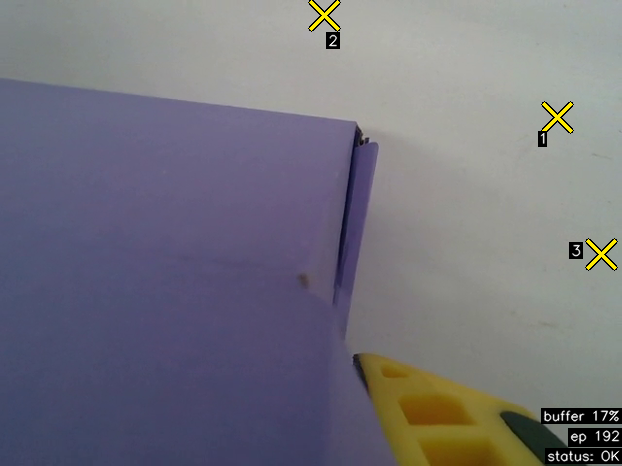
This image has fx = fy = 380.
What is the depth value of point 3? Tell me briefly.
From the lens, point 3 is about 15.0 cm away.
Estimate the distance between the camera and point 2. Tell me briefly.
The depth of point 2 is 19.8 cm.
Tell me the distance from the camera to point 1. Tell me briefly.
Judging by eye, point 1 is 17.2 cm from the camera.
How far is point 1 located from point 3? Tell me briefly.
As the crow flies, point 1 to point 3 is 6.6 cm.
